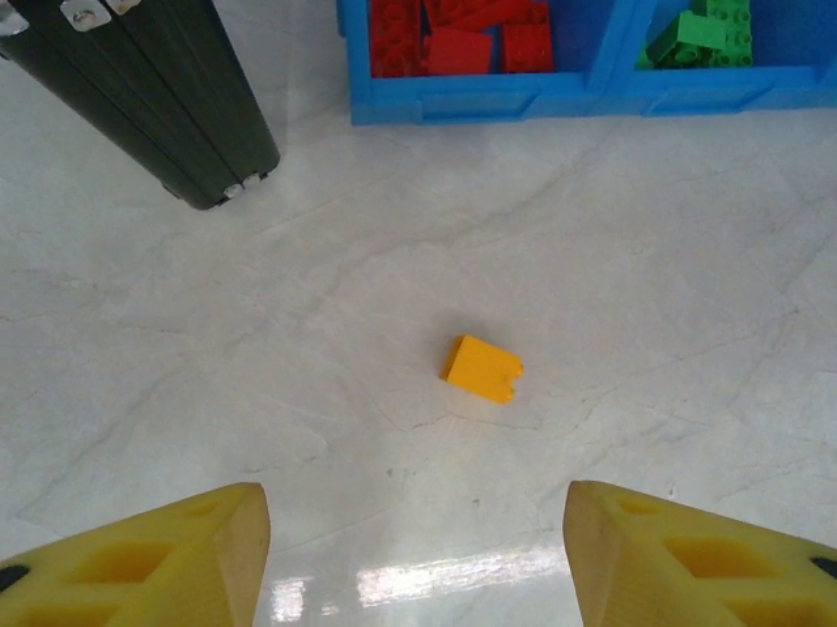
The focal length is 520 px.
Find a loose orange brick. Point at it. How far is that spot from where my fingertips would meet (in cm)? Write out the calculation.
Where the fingertips would meet: pixel (415, 509), depth ≈ 9.3 cm
Loose orange brick: pixel (484, 367), depth ≈ 31.4 cm
Ahead = object depth - fingertip depth = 31.4 - 9.3 = 22.1 cm
Right of the fingertips ≈ 4.4 cm
Down from the fingertips ≈ -0.3 cm
Distance = sqrt(ahead^2 + right^2 + down^2) = sqrt(22.1^2 + 4.4^2 + (-0.3)^2) = 22.5 cm
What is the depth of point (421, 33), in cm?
33.5
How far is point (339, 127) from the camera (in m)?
0.35
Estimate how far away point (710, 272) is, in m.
0.36
